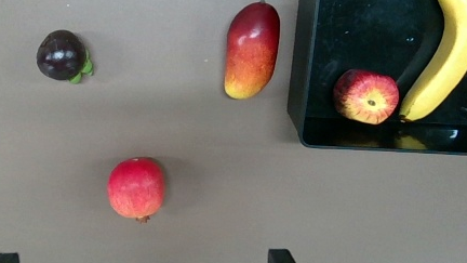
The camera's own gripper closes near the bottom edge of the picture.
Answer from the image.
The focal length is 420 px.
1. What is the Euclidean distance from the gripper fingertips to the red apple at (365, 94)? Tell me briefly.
Around 0.421 m, I'd say.
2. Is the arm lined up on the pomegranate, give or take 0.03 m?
no
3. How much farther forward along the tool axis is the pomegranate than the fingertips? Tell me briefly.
0.369 m.
